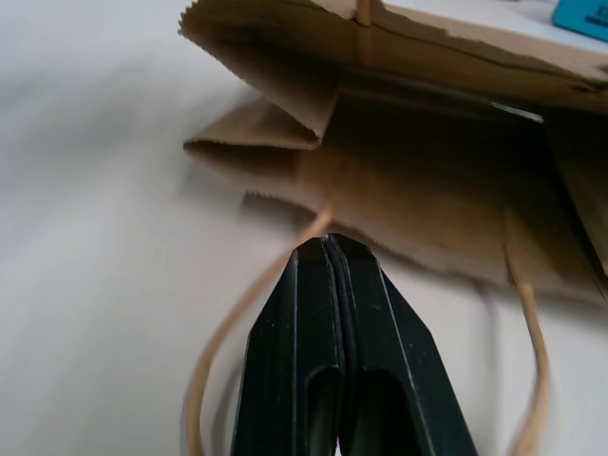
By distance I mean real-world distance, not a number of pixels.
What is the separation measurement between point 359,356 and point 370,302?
0.034ft

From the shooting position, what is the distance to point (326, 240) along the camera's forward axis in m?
0.085

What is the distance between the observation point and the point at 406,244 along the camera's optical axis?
12.5cm

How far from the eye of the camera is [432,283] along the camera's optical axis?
0.123 meters

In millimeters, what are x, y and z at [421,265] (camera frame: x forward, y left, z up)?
(127, -41, -13)

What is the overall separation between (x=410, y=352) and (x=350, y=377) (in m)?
0.010

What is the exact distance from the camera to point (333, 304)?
6.5 cm

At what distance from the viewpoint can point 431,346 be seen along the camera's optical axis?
61 millimetres

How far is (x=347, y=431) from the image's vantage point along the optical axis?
61 millimetres

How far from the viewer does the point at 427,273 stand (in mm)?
126

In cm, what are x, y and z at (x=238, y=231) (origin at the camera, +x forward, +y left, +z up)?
(13.2, 2.1, -0.1)

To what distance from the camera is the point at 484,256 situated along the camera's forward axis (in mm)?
130

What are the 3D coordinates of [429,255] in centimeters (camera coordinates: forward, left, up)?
(12.5, -4.3, -0.9)

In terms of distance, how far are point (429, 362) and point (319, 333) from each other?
0.70 inches

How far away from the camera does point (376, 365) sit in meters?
0.056
